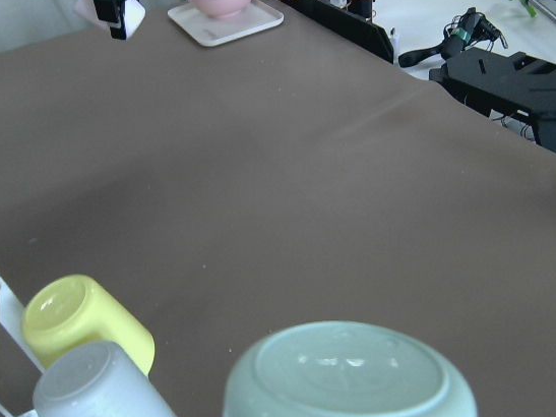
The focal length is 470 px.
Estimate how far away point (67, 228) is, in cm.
64.4
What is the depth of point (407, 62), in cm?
108.7
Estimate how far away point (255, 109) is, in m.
0.835
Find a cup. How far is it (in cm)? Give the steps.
Location: (73, 312)
Edge pixels: (23, 317), (143, 326)
Apparent size = √((143 − 23)² + (326 − 317)²) = 120 px
True size ≈ 8.5 cm
Depth = focal length × true size ÷ apparent size = 470 × 8.5 ÷ 120 = 33.3 cm
